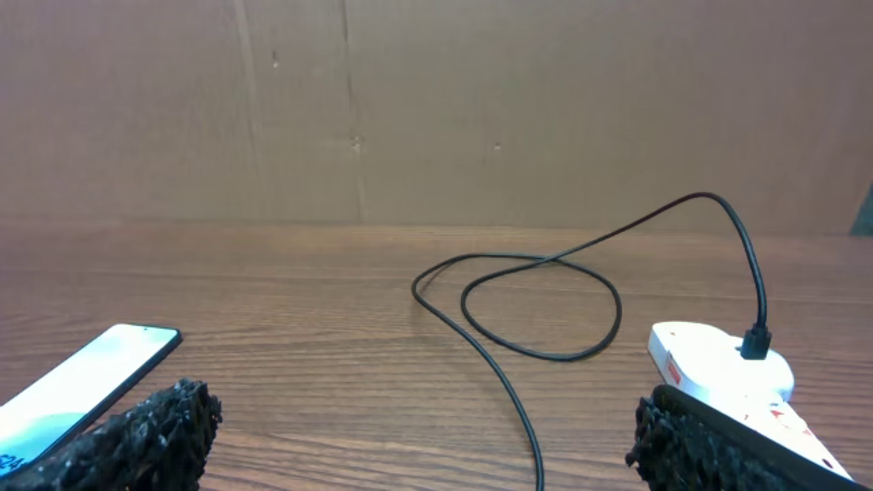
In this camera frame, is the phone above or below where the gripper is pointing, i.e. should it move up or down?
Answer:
down
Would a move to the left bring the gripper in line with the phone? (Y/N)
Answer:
Y.
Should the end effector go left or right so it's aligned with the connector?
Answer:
right
